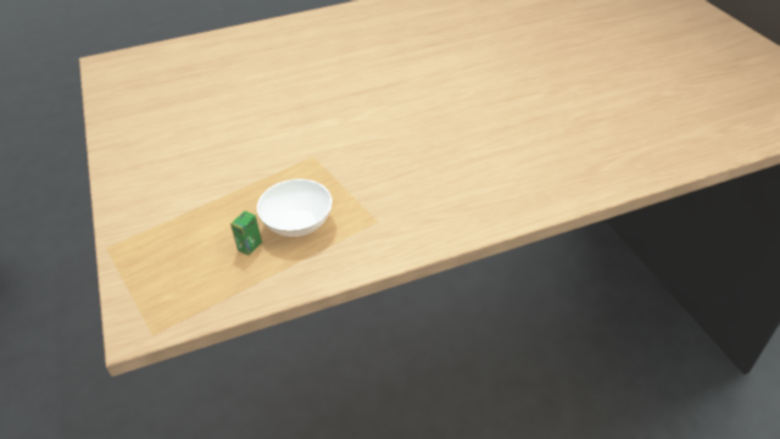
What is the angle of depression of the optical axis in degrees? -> 44
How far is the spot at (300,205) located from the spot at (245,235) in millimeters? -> 134
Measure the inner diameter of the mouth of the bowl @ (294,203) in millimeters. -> 121
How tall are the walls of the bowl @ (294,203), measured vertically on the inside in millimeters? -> 45
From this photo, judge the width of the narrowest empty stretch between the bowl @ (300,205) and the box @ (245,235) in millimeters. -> 8
